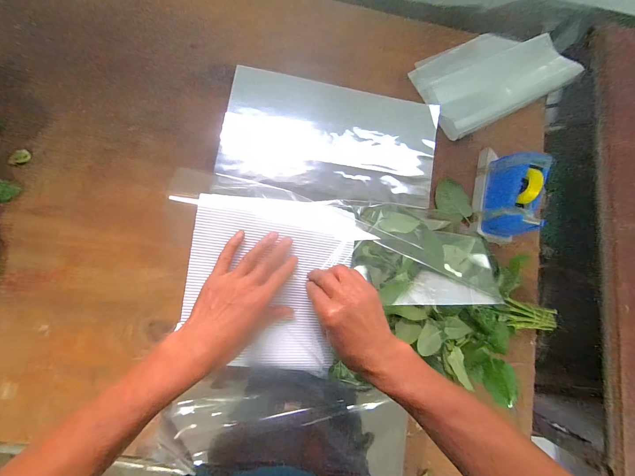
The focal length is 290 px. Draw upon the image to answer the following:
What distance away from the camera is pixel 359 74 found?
620mm

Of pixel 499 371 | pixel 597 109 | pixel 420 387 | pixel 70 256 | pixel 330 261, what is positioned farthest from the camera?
pixel 597 109

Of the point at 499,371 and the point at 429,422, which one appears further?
the point at 499,371

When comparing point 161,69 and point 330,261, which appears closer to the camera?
point 330,261

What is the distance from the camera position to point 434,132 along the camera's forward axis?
0.592 meters

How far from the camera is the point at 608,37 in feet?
1.933

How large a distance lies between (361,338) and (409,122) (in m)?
0.467

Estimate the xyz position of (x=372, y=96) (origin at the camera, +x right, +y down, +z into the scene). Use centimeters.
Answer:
(11.1, -28.3, 58.7)

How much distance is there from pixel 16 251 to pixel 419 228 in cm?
66.1

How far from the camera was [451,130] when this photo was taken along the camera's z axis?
58.3 centimetres

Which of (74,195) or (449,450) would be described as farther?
(74,195)

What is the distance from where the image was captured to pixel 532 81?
56.5 cm

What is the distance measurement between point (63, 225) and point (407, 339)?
1.991ft

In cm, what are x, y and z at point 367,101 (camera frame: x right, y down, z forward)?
(10.0, -27.1, 58.7)

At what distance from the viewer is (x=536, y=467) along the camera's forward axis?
0.914 ft

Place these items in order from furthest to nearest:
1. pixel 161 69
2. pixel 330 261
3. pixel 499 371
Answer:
pixel 161 69
pixel 499 371
pixel 330 261

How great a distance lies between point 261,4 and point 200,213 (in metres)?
0.476

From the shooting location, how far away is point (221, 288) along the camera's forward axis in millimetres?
324

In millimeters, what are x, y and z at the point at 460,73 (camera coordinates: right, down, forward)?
(288, -331, 593)

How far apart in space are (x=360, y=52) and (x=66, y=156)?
0.595 metres

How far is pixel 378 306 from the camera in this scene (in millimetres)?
324

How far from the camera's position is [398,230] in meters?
0.421

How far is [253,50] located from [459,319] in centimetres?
63.5
